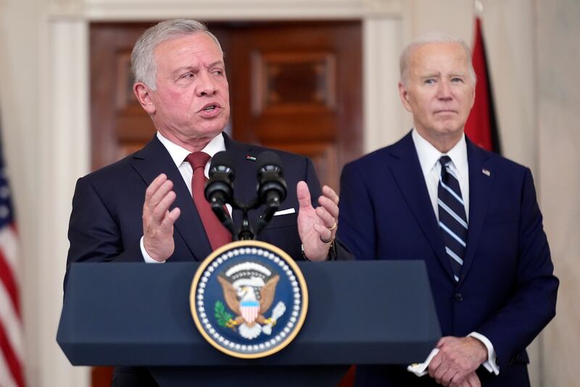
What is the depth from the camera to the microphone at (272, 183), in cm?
373.8
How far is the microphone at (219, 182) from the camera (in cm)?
371.5
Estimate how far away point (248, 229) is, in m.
3.725
